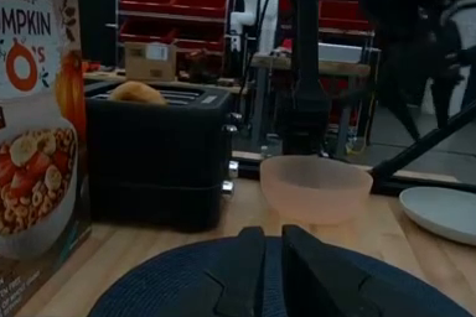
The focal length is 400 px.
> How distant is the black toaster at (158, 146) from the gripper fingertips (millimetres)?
423 mm.
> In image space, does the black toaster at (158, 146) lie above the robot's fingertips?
Yes.
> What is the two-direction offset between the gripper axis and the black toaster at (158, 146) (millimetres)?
Left: 119 mm, down: 83 mm.
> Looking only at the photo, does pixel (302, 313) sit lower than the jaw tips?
Yes.
